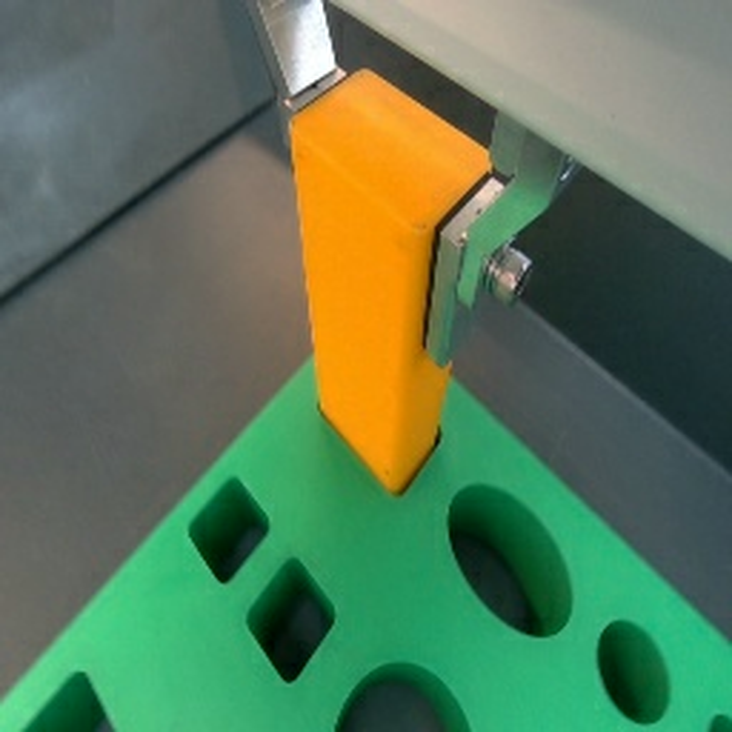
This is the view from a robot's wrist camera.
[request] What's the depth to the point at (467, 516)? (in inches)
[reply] 8.6 in or so.
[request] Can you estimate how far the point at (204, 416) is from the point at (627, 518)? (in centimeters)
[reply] The distance is about 24.3 cm.
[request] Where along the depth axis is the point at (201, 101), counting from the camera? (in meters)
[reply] That's 0.366 m.
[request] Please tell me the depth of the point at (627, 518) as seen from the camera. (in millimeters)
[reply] 240 mm, roughly.
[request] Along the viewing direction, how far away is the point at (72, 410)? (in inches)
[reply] I'd estimate 10.5 in.
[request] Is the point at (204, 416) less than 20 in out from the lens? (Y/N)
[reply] Y
